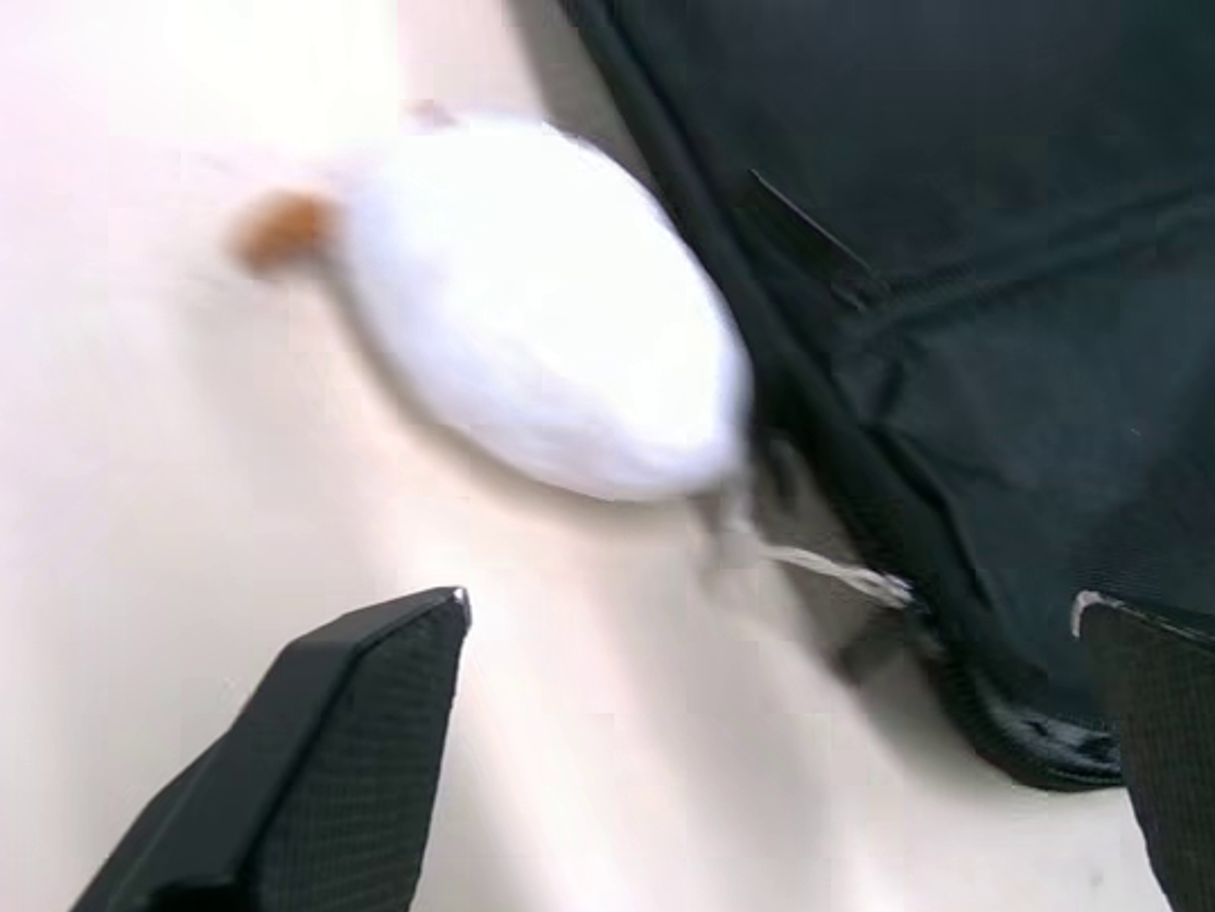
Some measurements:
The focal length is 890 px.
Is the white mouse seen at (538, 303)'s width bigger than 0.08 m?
No

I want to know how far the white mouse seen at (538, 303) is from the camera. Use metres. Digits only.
0.165

